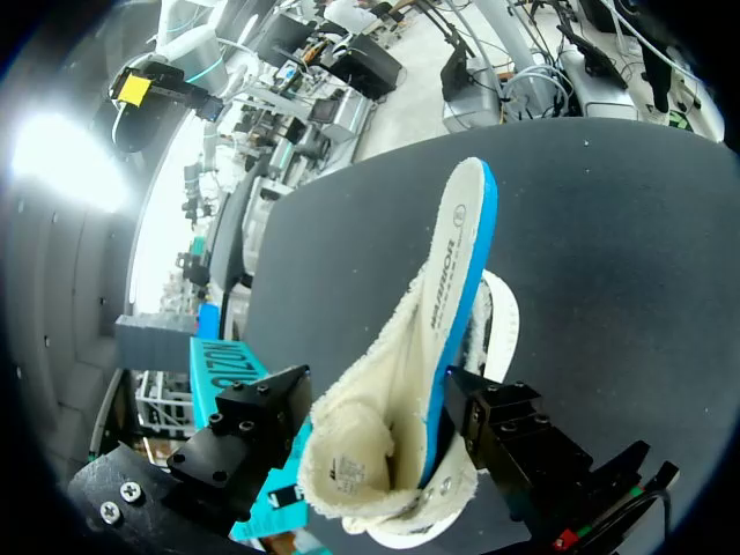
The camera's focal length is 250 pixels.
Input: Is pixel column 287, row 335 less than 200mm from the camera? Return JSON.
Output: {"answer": false}
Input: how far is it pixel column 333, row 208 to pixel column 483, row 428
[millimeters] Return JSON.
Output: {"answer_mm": 350}
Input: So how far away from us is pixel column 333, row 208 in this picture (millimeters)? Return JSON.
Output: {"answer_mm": 357}
